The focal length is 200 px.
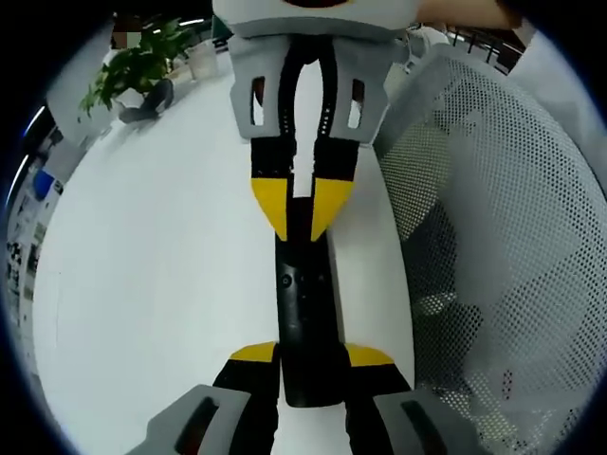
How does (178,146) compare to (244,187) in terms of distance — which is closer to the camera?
(244,187)

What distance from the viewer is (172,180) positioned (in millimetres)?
208

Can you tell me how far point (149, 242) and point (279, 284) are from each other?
0.562 feet

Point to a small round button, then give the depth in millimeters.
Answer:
(285, 281), 128 millimeters

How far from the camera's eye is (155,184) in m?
0.21

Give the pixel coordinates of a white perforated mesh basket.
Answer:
(493, 237)

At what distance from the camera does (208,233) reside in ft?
0.57

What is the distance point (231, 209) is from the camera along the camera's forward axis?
18.5 cm

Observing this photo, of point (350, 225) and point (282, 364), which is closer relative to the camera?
point (282, 364)

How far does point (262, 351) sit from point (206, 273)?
0.327 feet

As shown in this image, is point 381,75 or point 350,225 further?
point 350,225

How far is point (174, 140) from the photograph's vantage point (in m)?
0.25

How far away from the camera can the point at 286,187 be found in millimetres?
116

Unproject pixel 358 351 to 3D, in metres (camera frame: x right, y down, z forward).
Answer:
(0.024, 0.060, 0.097)

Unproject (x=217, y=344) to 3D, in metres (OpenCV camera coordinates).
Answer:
(-0.078, 0.083, 0.134)

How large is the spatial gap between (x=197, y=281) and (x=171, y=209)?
0.329 ft

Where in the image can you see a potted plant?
(133, 68)

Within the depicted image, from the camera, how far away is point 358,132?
97 millimetres

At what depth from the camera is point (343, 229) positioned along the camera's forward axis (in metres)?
0.17

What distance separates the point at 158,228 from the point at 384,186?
25.2cm

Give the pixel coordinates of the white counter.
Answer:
(142, 284)
